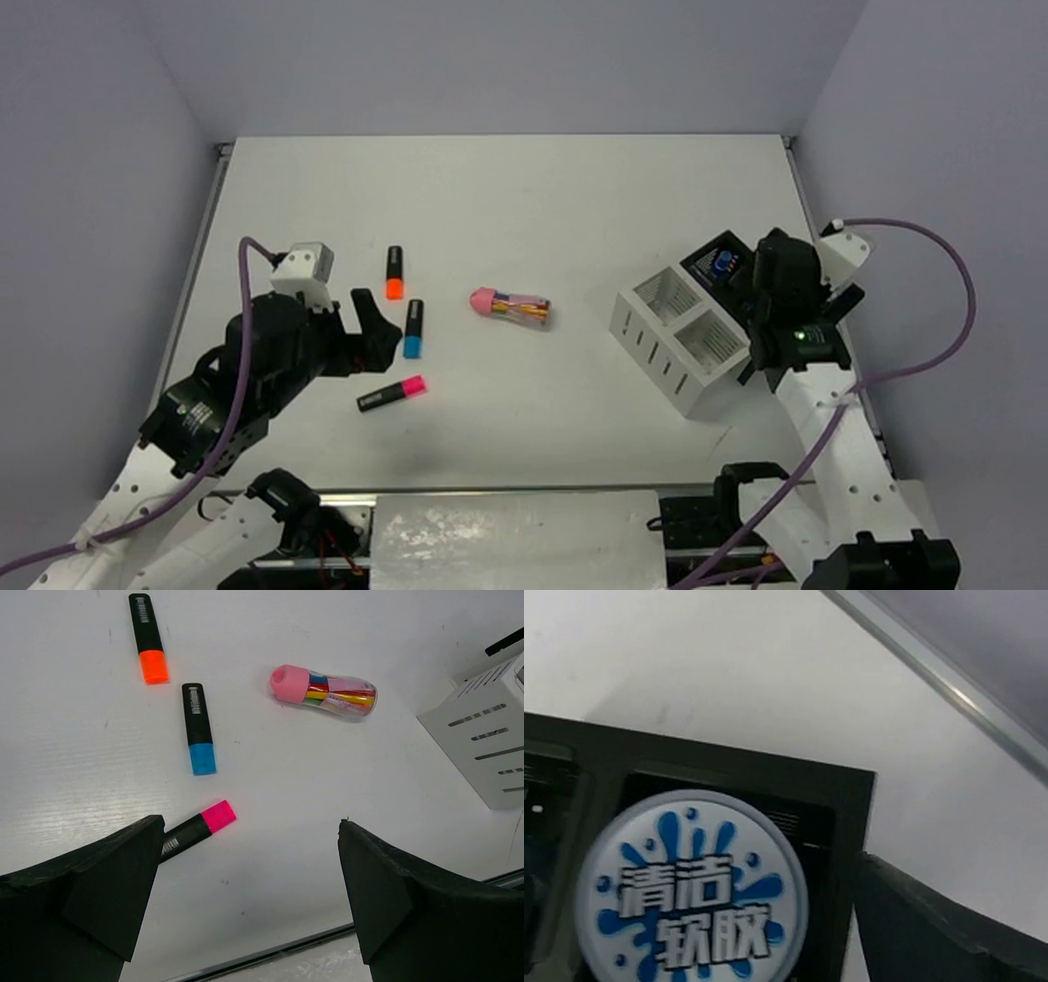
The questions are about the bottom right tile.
The picture puts the round blue tub @ (692, 906) at a depth of 15.2 cm.
